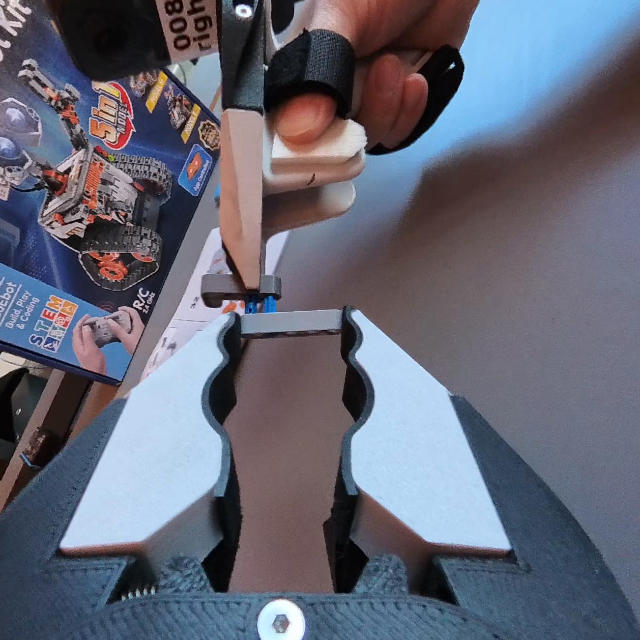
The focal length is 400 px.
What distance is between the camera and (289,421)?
22.2 cm

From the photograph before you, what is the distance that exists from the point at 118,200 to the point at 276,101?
287 millimetres

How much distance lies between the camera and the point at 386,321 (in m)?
0.21

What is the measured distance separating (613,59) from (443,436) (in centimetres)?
21.1

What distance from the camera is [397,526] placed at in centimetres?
6.4

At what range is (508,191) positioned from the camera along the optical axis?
202 mm

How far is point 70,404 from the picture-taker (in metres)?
0.45

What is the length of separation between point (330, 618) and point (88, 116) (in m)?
0.44

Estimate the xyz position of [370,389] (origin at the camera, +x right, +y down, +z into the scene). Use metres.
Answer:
(0.012, 0.018, 0.095)

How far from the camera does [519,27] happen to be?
248 millimetres

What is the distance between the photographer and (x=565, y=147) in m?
0.19

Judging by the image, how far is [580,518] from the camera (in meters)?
0.13

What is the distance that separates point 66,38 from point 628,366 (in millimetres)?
278

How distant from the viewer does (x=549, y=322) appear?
162 millimetres

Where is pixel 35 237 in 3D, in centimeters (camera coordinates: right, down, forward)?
(-24.6, -6.8, 33.2)

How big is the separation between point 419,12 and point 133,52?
142 mm

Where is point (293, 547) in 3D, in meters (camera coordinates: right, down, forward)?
(-0.013, 0.112, 0.184)
